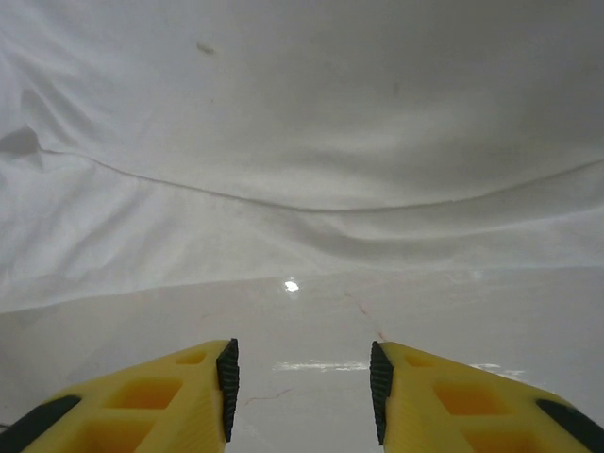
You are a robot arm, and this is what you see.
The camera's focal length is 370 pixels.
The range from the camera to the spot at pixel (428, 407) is 6.1 centimetres.
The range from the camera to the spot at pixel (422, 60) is 10.4 centimetres.
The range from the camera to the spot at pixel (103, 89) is 15.5 centimetres.
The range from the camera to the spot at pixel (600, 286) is 11.6 centimetres.
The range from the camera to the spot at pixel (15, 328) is 33.9 centimetres.
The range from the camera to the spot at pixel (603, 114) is 9.5 centimetres.
